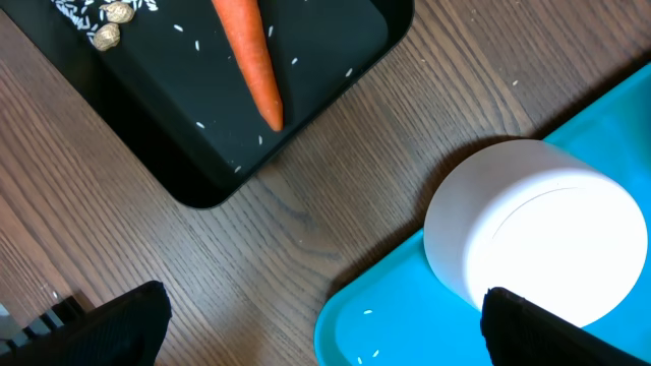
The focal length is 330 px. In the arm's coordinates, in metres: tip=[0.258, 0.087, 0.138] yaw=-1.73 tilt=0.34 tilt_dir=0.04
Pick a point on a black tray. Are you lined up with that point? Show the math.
Black tray: at (336, 61)
Spot straight below the gripper: (339, 206)
Gap right in the image ≈ -0.003 m
Gap up in the image ≈ 0.101 m
Image right, in the arm's axes = (cos(yaw), sin(yaw)) = (cos(-1.73), sin(-1.73)) = (-0.159, -0.987)
Image up, in the arm's axes = (-sin(yaw), cos(yaw)) = (0.987, -0.159)
Move = gap right · image right + gap up · image up = -0.003 · (-0.159, -0.987) + 0.101 · (0.987, -0.159) = (0.100, -0.013) m
Target = tip + move = (0.258, 0.087) + (0.100, -0.013) = (0.358, 0.074) m
Length of the move = √(0.100² + (-0.013)²) = 0.101 m
Lined up (within 0.02 m)? 0.101 ≥ 0.02, so no
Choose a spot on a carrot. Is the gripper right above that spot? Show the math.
Carrot: at (249, 61)
Spot straight below the gripper: (339, 206)
Gap right in the image ≈ -0.057 m
Gap up in the image ≈ 0.097 m
Image right, in the arm's axes = (cos(yaw), sin(yaw)) = (cos(-1.73), sin(-1.73)) = (-0.159, -0.987)
Image up, in the arm's axes = (-sin(yaw), cos(yaw)) = (0.987, -0.159)
Move = gap right · image right + gap up · image up = -0.057 · (-0.159, -0.987) + 0.097 · (0.987, -0.159) = (0.105, 0.041) m
Target = tip + move = (0.258, 0.087) + (0.105, 0.041) = (0.363, 0.128) m
Length of the move = √(0.105² + 0.041²) = 0.113 m
Lined up (within 0.02 m)? 0.113 ≥ 0.02, so no
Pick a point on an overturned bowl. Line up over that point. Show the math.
Overturned bowl: at (534, 229)
Spot straight below the gripper: (339, 206)
Gap right in the image ≈ 0.102 m
Gap up in the image ≈ 0.003 m
Image right, in the arm's axes = (cos(yaw), sin(yaw)) = (cos(-1.73), sin(-1.73)) = (-0.159, -0.987)
Image up, in the arm's axes = (-sin(yaw), cos(yaw)) = (0.987, -0.159)
Move = gap right · image right + gap up · image up = 0.102 · (-0.159, -0.987) + 0.003 · (0.987, -0.159) = (-0.013, -0.101) m
Target = tip + move = (0.258, 0.087) + (-0.013, -0.101) = (0.245, -0.014) m
Length of the move = √((-0.013)² + (-0.101)²) = 0.102 m
Already lined up (within 0.02 m)? 0.102 ≥ 0.02, so no
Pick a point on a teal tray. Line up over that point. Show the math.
Teal tray: at (387, 315)
Spot straight below the gripper: (339, 206)
Gap right in the image ≈ 0.036 m
Gap up in the image ≈ -0.081 m
Image right, in the arm's axes = (cos(yaw), sin(yaw)) = (cos(-1.73), sin(-1.73)) = (-0.159, -0.987)
Image up, in the arm's axes = (-sin(yaw), cos(yaw)) = (0.987, -0.159)
Move = gap right · image right + gap up · image up = 0.036 · (-0.159, -0.987) + (-0.081) · (0.987, -0.159) = (-0.086, -0.023) m
Target = tip + move = (0.258, 0.087) + (-0.086, -0.023) = (0.172, 0.064) m
Length of the move = √((-0.086)² + (-0.023)²) = 0.089 m
Already lined up (within 0.02 m)? 0.089 ≥ 0.02, so no
